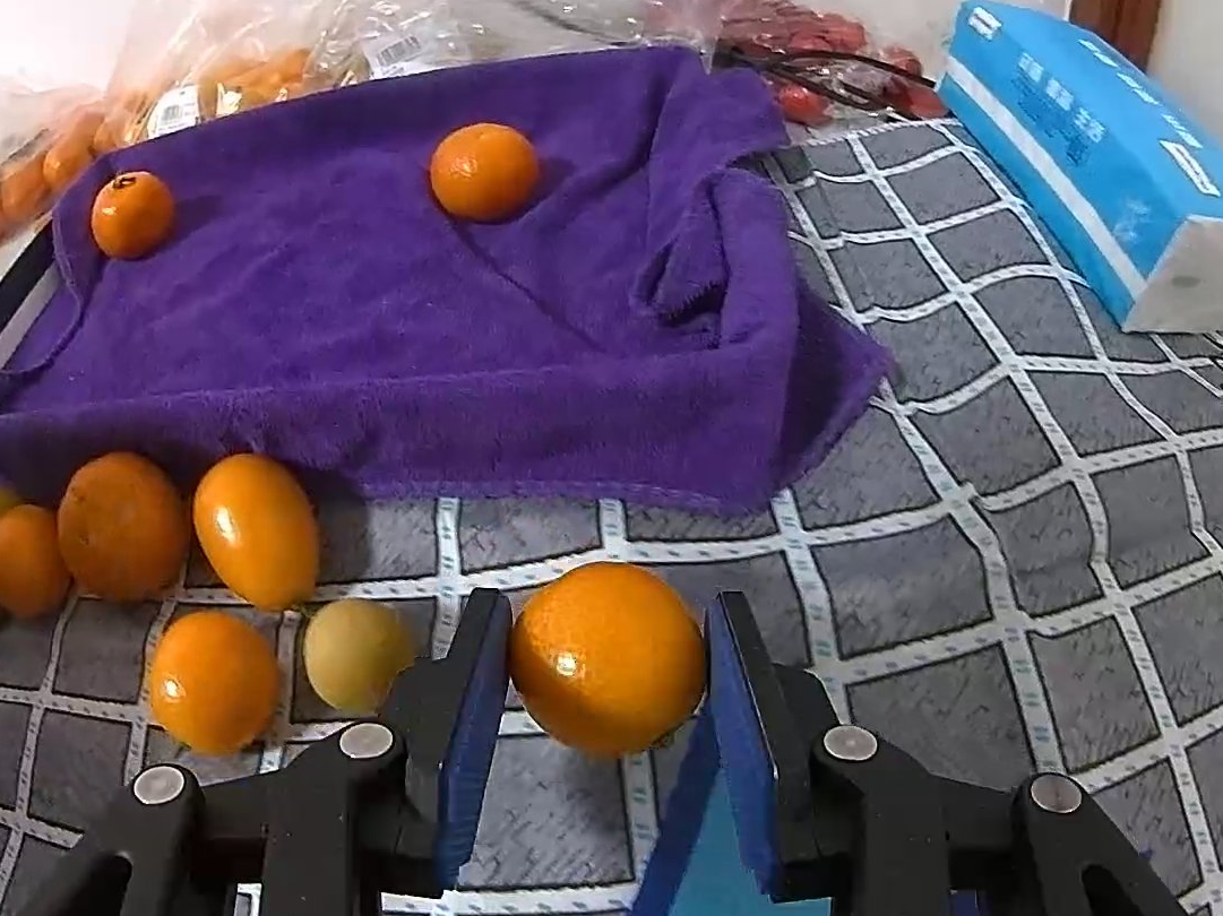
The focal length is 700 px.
Horizontally in the image, the blue tissue pack is, relative to the large orange at (x=604, y=656), to the right.
The horizontal direction the blue tissue pack must move in the image to reach the towel at (x=510, y=391) is left.
In this photo, the way the small orange at (x=484, y=166) must go, left or right, to reach the blue tissue pack is right.
the depth move for the blue tissue pack to reach the small orange at (x=484, y=166), relative to the camera, is farther
